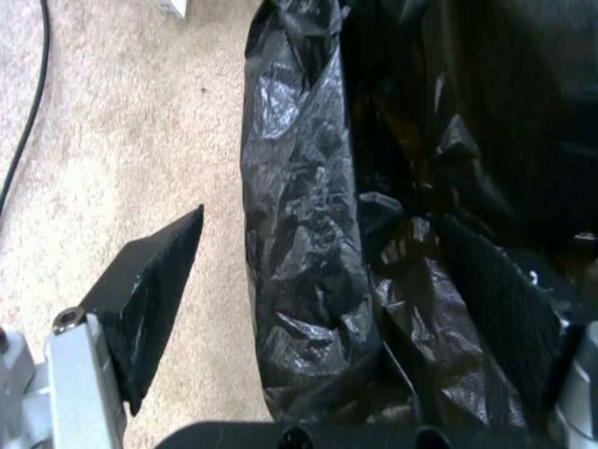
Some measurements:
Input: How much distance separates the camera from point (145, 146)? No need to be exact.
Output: Maybe 40 centimeters.
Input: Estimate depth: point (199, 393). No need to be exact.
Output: Around 38 centimeters.
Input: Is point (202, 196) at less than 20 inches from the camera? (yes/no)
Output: yes
